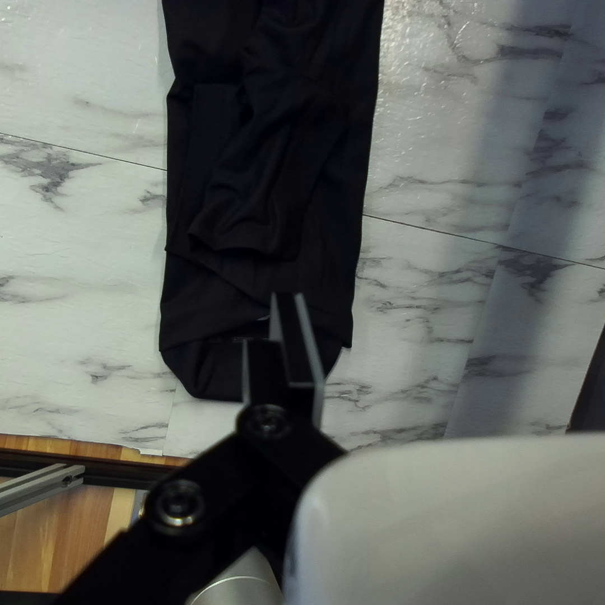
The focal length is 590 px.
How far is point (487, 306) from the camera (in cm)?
62.7
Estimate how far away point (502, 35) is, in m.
0.561
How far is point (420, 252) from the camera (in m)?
0.599
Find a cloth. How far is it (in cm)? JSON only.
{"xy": [275, 57], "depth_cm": 48.5}
